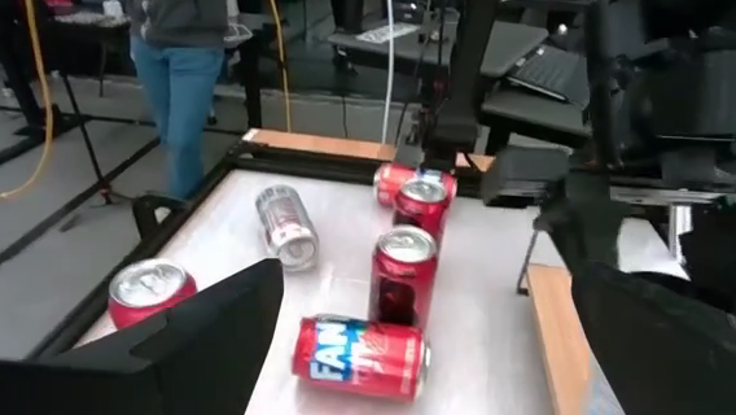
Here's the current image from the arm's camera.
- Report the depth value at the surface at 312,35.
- approximately 3616 millimetres
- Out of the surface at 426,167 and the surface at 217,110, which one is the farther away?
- the surface at 217,110
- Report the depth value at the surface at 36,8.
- approximately 1767 millimetres
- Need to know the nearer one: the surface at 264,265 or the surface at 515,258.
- the surface at 264,265
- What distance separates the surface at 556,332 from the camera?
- approximately 420 millimetres
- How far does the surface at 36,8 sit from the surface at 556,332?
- approximately 2271 millimetres
